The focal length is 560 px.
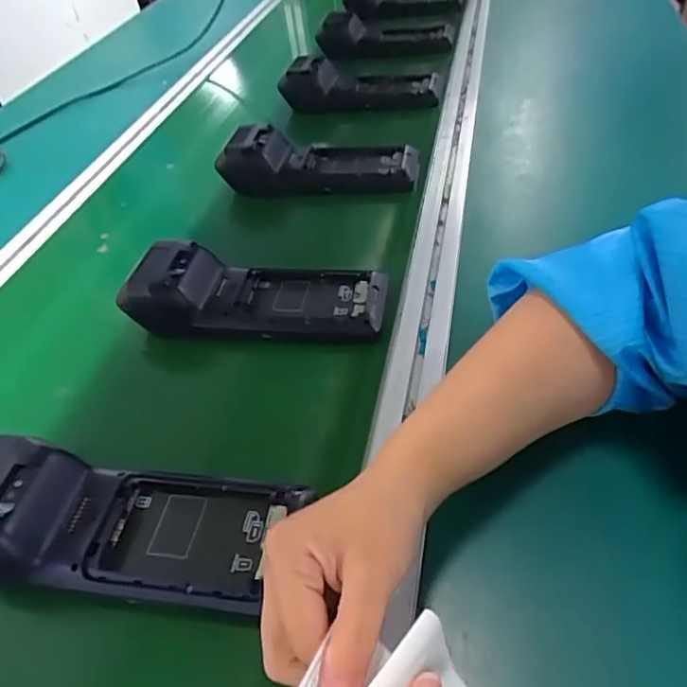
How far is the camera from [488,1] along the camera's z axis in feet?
2.938

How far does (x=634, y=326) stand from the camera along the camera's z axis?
0.305 metres

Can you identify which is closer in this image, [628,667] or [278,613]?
[278,613]

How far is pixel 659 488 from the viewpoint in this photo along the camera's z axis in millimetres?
339

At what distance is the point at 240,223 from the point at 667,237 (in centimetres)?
49.9

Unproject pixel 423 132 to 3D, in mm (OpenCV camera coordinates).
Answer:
(111, -293, 779)

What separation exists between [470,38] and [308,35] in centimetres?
65.6

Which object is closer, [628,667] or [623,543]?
[628,667]

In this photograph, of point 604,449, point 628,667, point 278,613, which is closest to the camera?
point 278,613

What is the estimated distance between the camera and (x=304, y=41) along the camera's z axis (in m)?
1.377

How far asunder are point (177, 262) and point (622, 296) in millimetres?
335

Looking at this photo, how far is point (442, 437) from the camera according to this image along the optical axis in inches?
11.61

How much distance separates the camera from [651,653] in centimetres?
28.3

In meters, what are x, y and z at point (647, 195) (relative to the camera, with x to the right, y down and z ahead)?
(0.699, -0.340, 1.286)

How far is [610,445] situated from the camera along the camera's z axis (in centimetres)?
35.7

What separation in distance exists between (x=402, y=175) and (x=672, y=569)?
436 mm

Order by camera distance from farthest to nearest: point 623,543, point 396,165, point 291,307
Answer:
point 396,165
point 291,307
point 623,543

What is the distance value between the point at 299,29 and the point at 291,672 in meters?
1.367

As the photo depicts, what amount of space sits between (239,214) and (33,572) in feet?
1.457

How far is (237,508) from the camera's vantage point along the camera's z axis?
0.351 meters

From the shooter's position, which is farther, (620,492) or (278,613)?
(620,492)

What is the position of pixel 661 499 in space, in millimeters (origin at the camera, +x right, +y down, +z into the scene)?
(190, 93, 335)

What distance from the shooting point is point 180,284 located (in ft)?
1.530
